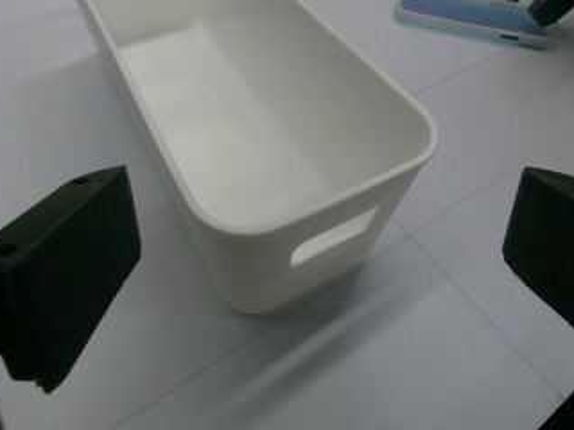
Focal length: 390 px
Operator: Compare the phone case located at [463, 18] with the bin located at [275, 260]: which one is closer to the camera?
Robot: the bin
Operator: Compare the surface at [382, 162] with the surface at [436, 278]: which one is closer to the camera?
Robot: the surface at [382, 162]
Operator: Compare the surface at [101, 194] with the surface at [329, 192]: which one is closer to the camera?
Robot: the surface at [101, 194]
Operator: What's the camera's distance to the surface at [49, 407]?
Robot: around 174 mm
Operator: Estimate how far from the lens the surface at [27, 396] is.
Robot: around 176 mm
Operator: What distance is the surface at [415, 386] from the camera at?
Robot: around 184 mm
